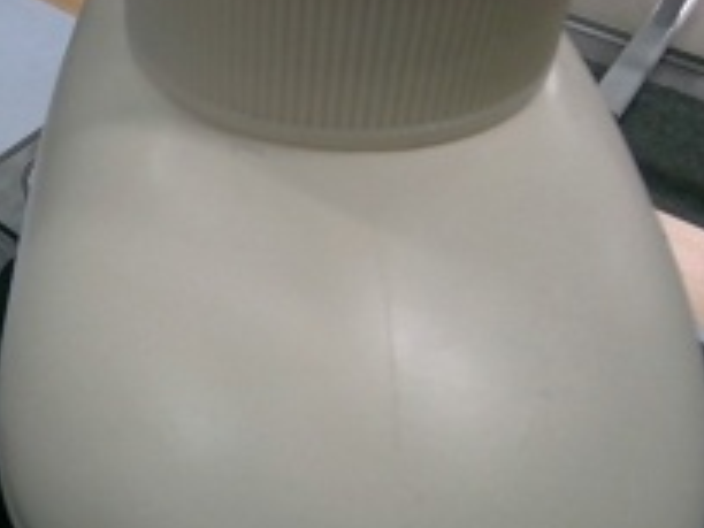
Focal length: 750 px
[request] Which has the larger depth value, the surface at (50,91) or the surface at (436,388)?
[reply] surface at (50,91)
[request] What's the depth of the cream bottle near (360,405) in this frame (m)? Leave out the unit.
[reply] 0.061
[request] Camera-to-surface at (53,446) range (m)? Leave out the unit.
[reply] 0.061
